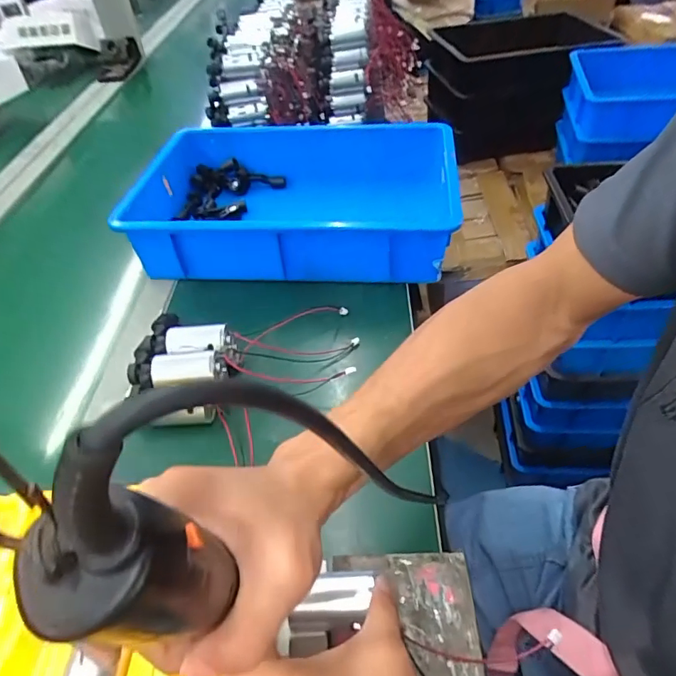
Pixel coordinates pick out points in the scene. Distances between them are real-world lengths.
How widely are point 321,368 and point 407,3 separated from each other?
1.895 metres

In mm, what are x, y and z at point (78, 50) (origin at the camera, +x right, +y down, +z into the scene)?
(-669, -741, 1265)

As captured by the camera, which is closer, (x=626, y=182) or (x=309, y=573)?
(x=309, y=573)

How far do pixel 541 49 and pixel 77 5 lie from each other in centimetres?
121.5

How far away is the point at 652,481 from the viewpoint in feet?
1.011

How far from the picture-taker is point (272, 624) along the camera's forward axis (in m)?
0.181

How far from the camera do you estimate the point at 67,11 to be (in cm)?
127.9

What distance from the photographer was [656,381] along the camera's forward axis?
0.985ft

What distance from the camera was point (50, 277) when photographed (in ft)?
3.320

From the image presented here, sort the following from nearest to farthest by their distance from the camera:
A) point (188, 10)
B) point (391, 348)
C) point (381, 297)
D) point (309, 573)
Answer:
point (309, 573)
point (391, 348)
point (381, 297)
point (188, 10)

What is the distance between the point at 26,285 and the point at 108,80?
56.8 centimetres

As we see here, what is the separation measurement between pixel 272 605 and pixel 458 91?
1339 millimetres

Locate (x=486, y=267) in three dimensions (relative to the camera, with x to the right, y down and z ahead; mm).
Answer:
(318, -150, 1052)

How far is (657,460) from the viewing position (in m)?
0.304

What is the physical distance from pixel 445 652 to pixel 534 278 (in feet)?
0.832

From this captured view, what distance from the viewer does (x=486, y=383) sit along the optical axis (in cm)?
30.3

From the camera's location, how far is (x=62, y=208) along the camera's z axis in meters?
0.938

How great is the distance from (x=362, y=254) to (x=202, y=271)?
20.7 cm

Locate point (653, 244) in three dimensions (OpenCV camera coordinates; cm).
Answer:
(17.6, -5.2, 27.3)

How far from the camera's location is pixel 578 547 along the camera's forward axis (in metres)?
0.454

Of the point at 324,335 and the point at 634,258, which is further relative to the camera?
the point at 324,335

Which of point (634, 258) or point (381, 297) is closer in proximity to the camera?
point (634, 258)

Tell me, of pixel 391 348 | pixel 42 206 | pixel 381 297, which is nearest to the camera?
pixel 391 348
